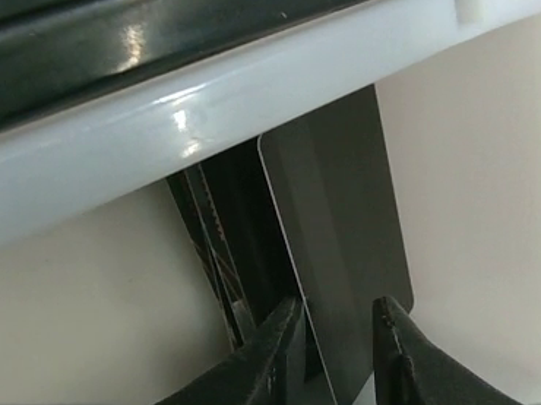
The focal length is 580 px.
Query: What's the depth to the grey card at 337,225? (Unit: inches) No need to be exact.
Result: About 6 inches from the camera.
